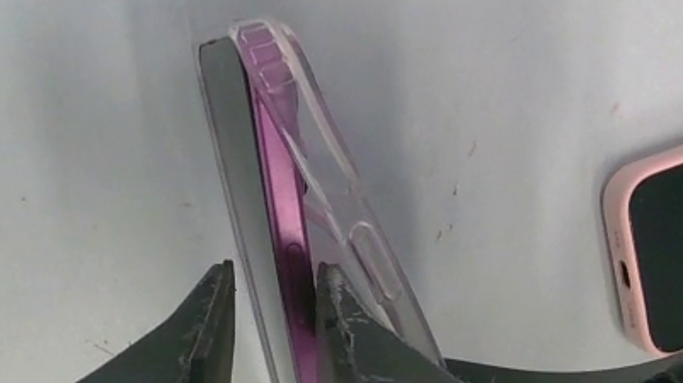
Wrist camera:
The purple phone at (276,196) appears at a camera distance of 14.2 cm.
